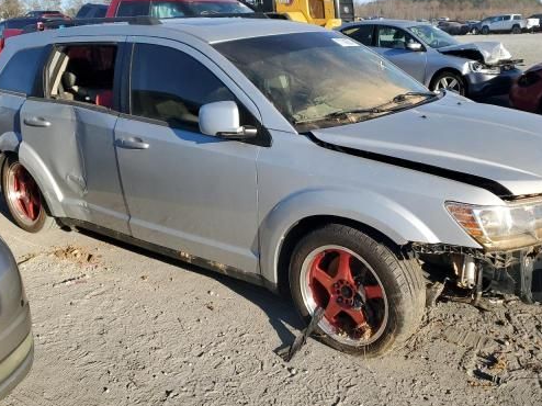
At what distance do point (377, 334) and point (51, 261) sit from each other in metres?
2.84

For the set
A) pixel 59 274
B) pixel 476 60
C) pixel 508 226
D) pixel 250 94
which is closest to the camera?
pixel 508 226

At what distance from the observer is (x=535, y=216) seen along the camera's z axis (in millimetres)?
2720

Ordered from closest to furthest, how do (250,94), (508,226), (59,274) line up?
(508,226), (250,94), (59,274)

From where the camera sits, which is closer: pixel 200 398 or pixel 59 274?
pixel 200 398

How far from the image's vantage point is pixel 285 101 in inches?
130

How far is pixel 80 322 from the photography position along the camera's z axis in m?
3.66

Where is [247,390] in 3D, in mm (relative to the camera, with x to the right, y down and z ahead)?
(-121, 964, 2907)

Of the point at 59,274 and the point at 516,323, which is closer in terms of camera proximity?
the point at 516,323

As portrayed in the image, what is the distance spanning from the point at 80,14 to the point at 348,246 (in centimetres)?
1437

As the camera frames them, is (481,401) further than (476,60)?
No

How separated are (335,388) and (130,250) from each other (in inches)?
95.8

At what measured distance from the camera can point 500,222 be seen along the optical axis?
8.58 feet

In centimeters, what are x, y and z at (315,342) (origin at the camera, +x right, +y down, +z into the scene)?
(26, 81, 328)

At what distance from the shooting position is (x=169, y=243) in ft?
12.5

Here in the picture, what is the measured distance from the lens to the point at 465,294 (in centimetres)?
301

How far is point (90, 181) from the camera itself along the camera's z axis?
4.21 m

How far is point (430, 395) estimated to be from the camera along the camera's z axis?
2783mm

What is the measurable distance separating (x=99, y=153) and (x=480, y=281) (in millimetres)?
2688

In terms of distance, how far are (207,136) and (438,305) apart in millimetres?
1806

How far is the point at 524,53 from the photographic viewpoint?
896 inches

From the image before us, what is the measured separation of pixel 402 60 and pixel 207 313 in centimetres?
852

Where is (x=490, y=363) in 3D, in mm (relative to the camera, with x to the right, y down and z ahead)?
(1182, 864, 2990)
